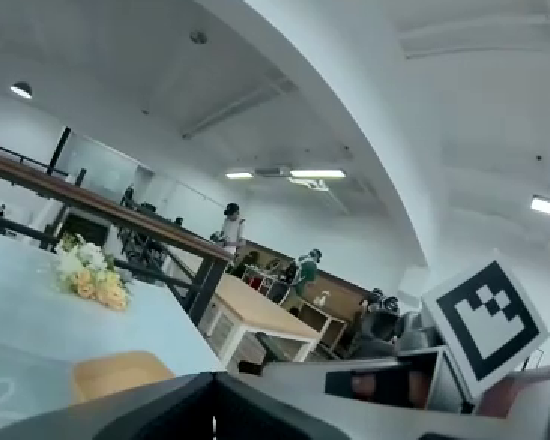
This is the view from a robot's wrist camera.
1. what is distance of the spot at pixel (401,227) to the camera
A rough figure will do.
Maybe 2.8 metres.
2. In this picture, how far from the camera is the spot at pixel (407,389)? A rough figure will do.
Maybe 0.1 metres.
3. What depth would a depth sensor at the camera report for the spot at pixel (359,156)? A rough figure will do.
About 1.9 metres from the camera.
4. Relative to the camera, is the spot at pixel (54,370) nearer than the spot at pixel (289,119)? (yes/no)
Yes
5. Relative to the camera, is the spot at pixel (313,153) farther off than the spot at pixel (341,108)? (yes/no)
Yes
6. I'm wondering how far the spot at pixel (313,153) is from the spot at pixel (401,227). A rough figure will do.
~2.4 metres
